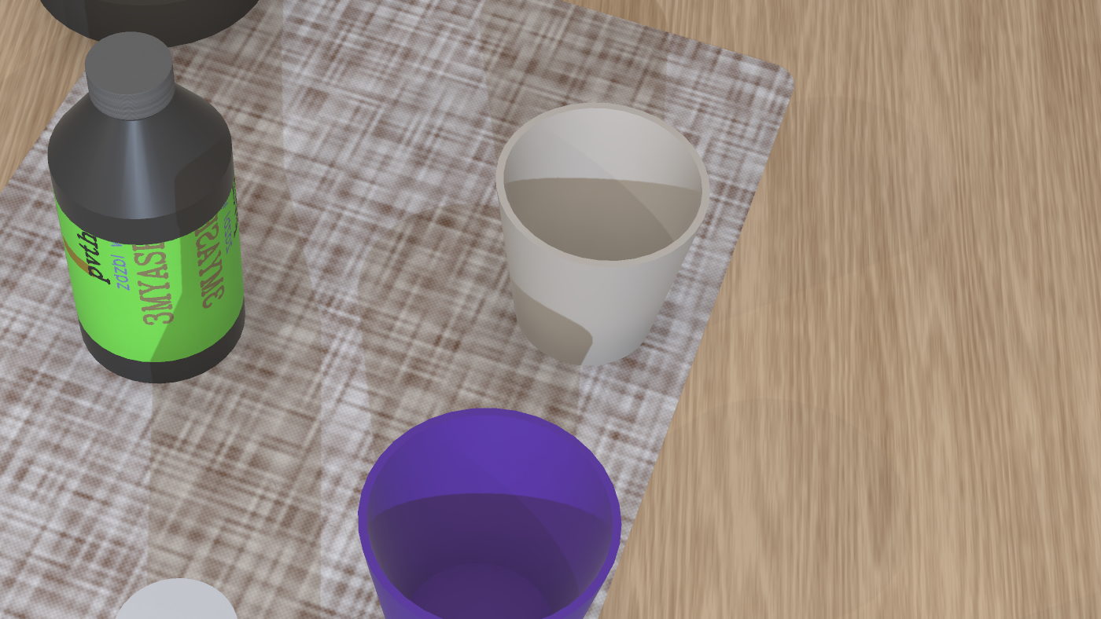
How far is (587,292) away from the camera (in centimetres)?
75.5

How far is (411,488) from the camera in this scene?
69.8 cm

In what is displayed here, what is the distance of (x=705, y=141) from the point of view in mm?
888

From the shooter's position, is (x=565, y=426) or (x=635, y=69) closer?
(x=565, y=426)

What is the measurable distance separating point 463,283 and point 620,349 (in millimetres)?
75

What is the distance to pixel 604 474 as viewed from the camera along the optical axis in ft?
2.224

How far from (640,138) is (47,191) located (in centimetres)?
25.6

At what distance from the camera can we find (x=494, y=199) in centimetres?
85.8

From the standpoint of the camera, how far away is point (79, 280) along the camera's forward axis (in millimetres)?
751

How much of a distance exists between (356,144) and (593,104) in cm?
13.4

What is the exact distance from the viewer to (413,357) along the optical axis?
805 mm

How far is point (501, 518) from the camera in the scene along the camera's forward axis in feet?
2.385

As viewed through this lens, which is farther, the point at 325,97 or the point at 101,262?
the point at 325,97

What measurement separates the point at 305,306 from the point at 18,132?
15.8 centimetres

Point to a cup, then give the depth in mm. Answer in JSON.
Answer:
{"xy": [600, 212], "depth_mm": 822}

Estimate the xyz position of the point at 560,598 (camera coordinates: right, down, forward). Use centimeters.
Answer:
(0.4, 10.6, 72.5)

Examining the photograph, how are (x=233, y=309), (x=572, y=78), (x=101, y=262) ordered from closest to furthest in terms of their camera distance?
(x=101, y=262), (x=233, y=309), (x=572, y=78)

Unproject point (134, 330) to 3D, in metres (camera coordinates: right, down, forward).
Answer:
(-0.160, 0.008, 0.759)
